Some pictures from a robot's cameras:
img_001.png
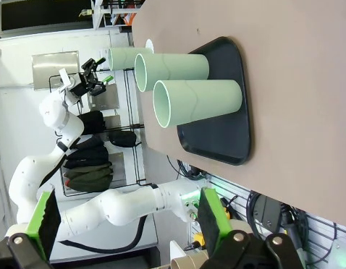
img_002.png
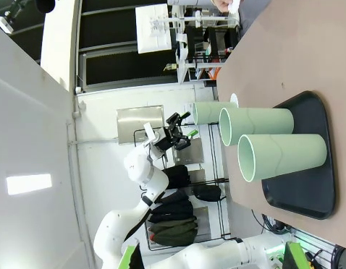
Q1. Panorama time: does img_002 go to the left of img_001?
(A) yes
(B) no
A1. (A) yes

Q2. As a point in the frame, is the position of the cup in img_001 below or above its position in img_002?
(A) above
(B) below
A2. (A) above

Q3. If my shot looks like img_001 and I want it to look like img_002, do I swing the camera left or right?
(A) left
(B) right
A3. (A) left

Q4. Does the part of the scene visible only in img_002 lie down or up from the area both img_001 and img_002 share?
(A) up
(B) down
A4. (A) up

